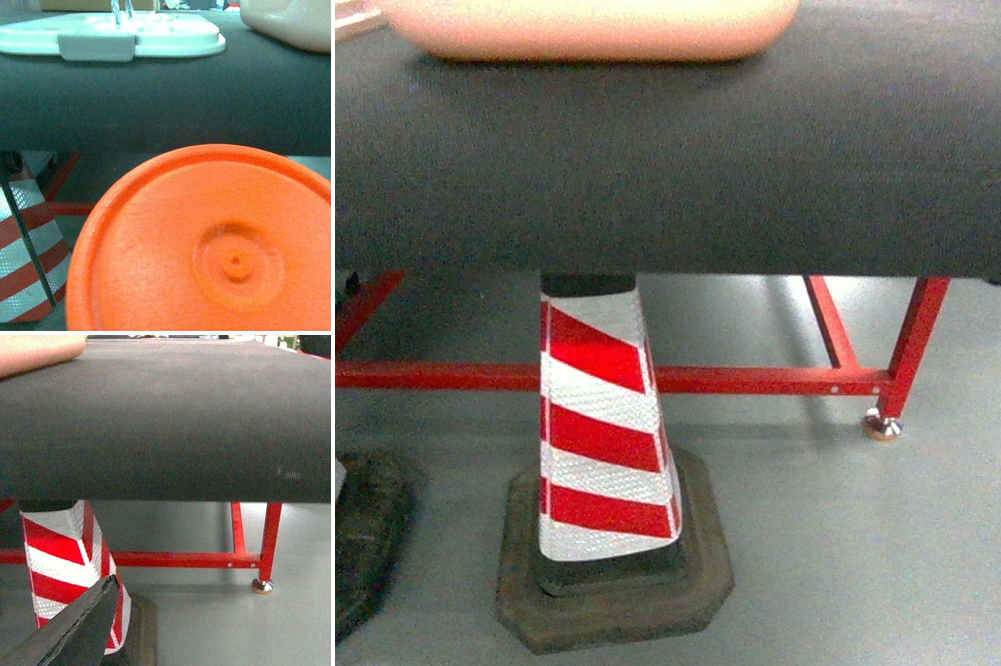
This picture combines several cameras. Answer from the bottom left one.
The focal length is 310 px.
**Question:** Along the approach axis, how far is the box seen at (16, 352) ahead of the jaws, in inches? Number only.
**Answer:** 9.9

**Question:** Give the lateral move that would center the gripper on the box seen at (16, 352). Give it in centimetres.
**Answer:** left: 19.8

